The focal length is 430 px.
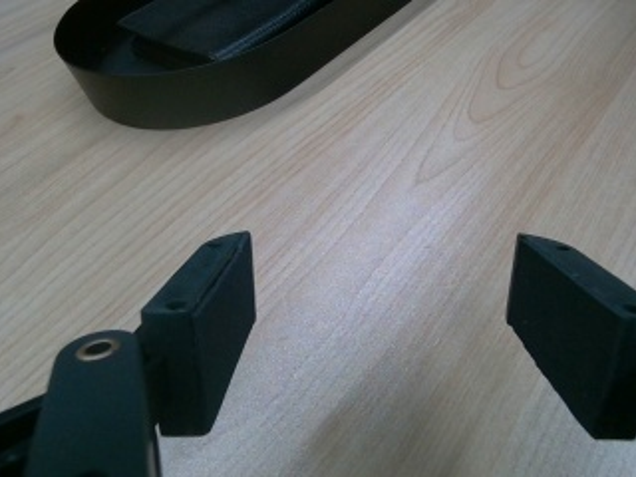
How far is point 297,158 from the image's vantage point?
7.76 inches

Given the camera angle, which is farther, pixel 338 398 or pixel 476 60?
pixel 476 60

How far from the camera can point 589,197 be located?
0.158 meters

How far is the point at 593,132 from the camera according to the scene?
0.586 ft

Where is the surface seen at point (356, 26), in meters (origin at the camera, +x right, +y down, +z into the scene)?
(0.023, -0.122, 0.246)

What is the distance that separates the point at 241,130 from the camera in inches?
8.51

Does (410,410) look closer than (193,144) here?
Yes

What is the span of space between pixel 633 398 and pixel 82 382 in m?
0.083

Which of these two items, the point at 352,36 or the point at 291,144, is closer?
the point at 291,144

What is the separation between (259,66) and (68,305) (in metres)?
0.134

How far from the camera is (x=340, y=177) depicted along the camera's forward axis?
185 mm

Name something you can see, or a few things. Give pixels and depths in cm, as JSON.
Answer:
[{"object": "oval tray", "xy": [209, 94], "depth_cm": 21.1}]

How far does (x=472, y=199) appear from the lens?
166 mm

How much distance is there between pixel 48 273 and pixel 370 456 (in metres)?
0.144

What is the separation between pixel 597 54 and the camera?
0.211m

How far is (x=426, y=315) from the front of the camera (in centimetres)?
14.0

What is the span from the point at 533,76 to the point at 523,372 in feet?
0.505

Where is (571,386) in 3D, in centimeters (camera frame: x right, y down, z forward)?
(4.6, 2.7, 7.6)
